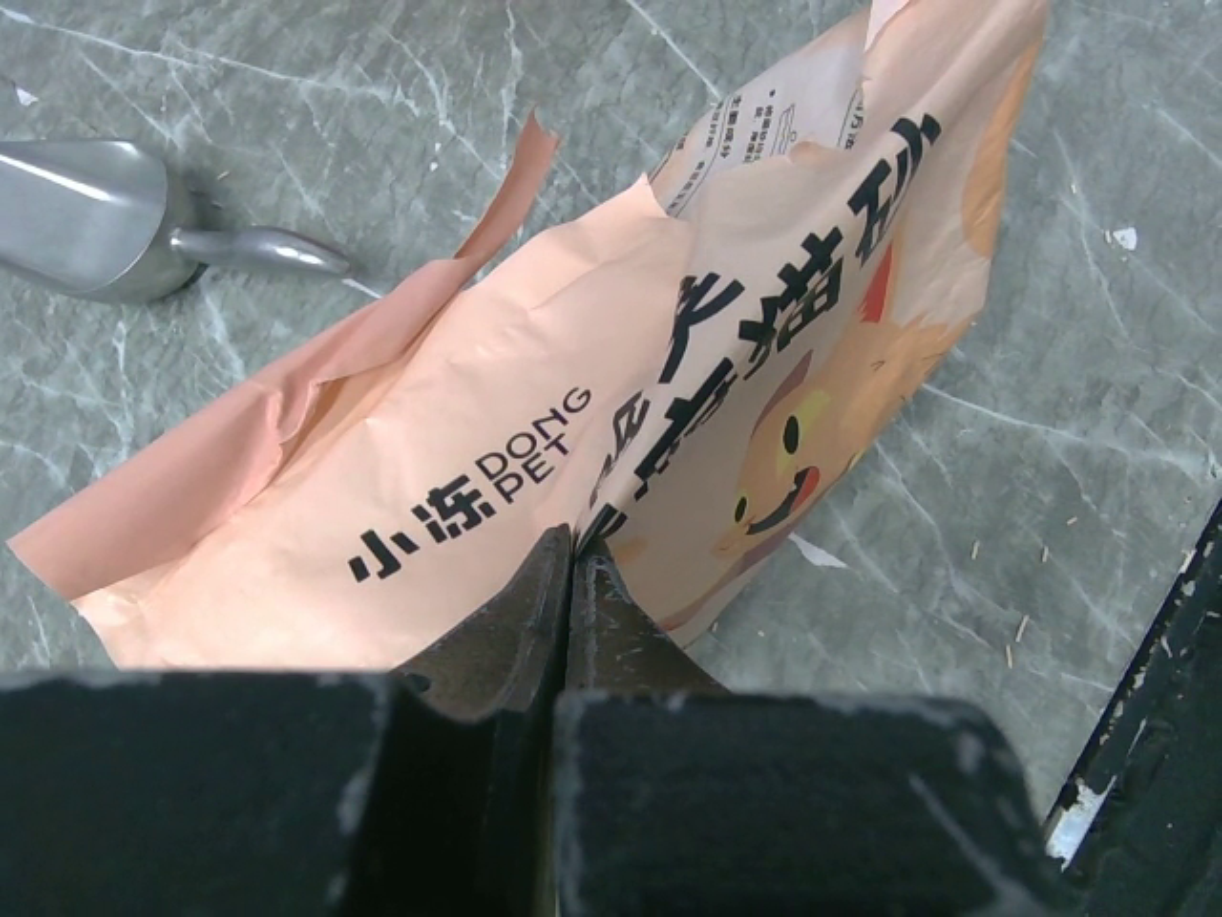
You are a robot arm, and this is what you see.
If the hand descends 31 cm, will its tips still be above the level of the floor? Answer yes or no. No.
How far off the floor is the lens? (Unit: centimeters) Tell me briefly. The camera is at 30.8 cm.
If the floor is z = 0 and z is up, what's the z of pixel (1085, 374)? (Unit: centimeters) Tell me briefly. It's 0.0 cm up.
